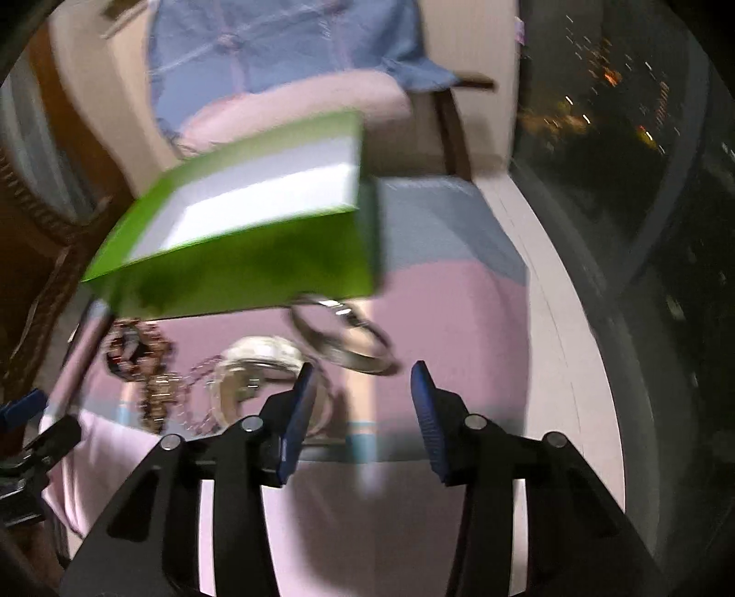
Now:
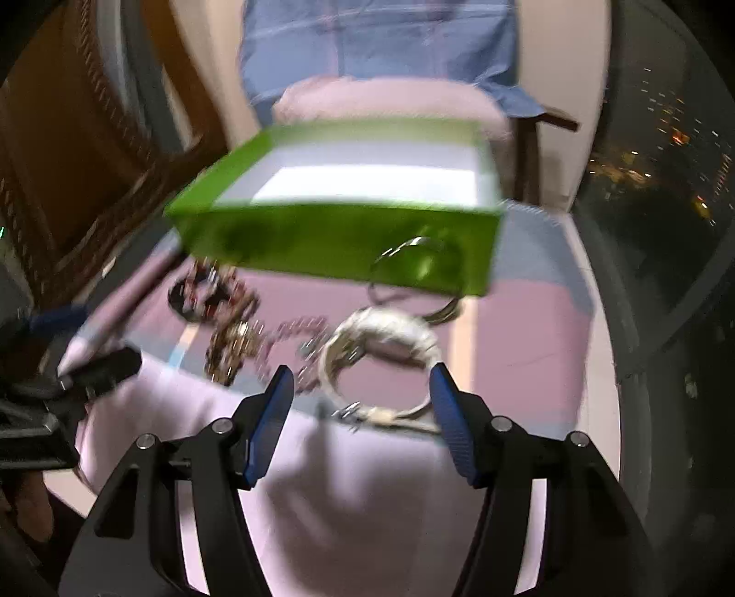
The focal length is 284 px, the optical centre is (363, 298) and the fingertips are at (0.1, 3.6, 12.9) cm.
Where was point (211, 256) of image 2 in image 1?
[133, 315]
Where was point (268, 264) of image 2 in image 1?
[181, 311]
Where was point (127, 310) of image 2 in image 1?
[78, 380]
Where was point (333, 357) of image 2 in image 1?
[233, 391]
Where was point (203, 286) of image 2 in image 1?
[129, 345]
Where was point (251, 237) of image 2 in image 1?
[159, 289]
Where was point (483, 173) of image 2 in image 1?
[350, 165]
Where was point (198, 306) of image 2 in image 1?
[126, 366]
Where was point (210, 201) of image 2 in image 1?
[120, 262]
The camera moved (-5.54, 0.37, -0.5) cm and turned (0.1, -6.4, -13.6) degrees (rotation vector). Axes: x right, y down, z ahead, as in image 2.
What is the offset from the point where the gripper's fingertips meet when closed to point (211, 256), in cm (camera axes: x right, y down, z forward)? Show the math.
Match in image 1: (133, 315)
Lens distortion: too large to triangulate
Depth ≈ 23.7 cm
Right of the camera ≈ -14.2 cm
Down from the camera ≈ -3.9 cm
From the fingertips = (right, down, depth) − fingertips = (-14.2, -3.9, 23.7) − (0.1, 3.6, 12.9) = (-14.3, -7.5, 10.8) cm
Would closing now pinch that exact spot? no
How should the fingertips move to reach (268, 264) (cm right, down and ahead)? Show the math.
Match in image 1: (181, 311)
Lens distortion: too large to triangulate
Depth ≈ 22.5 cm
Right of the camera ≈ -7.8 cm
Down from the camera ≈ -2.8 cm
From the fingertips = (right, down, depth) − fingertips = (-7.8, -2.8, 22.5) − (0.1, 3.6, 12.9) = (-7.9, -6.4, 9.6) cm
Would closing now pinch that exact spot? no
